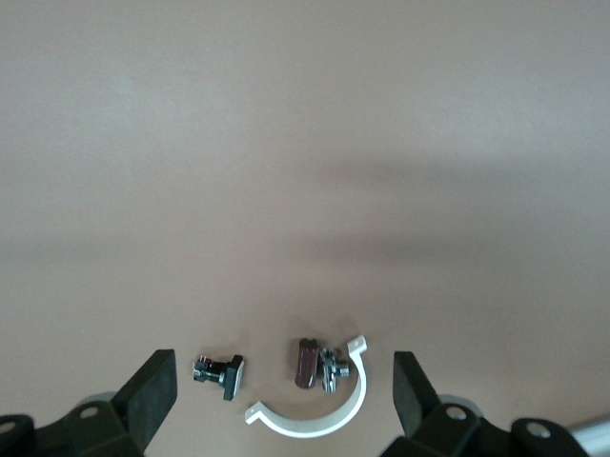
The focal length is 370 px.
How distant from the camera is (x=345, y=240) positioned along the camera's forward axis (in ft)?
1.554

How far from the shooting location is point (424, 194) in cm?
46.6

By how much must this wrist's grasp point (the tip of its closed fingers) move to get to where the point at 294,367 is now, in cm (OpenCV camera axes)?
(-0.9, 12.5, 34.9)

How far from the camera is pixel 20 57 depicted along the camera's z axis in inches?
15.61

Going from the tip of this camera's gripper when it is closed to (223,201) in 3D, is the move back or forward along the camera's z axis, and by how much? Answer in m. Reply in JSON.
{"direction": "forward", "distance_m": 0.286}

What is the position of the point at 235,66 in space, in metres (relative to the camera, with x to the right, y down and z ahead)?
(-0.081, -0.188, 0.414)

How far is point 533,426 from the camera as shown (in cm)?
9.8

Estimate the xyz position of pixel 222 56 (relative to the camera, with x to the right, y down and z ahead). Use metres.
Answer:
(-0.096, -0.197, 0.411)

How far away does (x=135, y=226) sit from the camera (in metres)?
0.450

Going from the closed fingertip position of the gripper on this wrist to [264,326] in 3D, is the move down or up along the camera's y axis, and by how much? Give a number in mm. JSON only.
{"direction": "down", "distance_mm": 63}

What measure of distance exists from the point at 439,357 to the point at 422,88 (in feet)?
1.198

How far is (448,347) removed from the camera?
52.2cm

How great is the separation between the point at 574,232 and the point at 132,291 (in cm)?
59.0

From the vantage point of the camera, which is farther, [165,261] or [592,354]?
[592,354]

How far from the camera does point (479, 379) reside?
54.0 cm

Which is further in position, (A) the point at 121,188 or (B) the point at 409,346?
(B) the point at 409,346

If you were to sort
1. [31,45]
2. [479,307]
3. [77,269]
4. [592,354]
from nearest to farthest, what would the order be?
[31,45] < [77,269] < [479,307] < [592,354]

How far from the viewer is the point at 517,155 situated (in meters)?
0.463

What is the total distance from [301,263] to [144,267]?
198mm

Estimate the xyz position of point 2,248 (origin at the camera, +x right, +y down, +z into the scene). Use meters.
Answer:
(-0.371, 0.019, 0.445)

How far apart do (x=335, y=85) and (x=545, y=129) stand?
0.270 m

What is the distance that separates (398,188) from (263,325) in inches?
9.88

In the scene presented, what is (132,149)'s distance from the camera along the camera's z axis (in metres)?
0.428

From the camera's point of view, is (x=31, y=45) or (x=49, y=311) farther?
(x=49, y=311)

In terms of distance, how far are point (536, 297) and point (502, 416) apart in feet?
0.648

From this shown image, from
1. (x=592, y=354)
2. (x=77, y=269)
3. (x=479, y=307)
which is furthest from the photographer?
(x=592, y=354)

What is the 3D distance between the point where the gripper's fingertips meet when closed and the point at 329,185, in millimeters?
317
